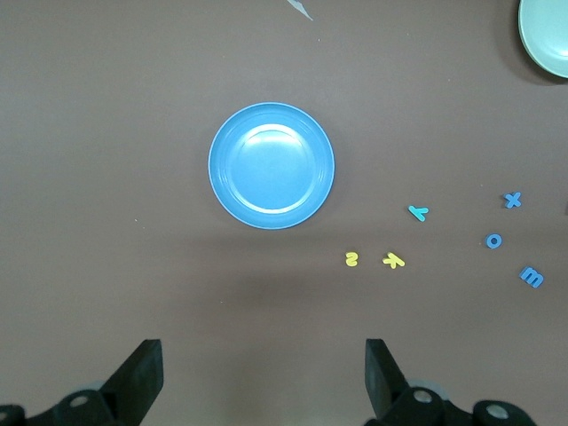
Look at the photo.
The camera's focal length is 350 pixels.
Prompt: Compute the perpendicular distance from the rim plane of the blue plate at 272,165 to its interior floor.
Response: 1.7 centimetres

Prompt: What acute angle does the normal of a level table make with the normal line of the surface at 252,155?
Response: 1°

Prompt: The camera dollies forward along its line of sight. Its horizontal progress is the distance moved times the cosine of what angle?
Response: 81°

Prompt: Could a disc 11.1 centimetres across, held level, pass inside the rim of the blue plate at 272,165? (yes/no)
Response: yes

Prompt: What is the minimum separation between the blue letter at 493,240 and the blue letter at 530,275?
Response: 6.3 centimetres

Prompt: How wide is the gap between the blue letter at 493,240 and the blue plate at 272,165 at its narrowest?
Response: 28.2 centimetres

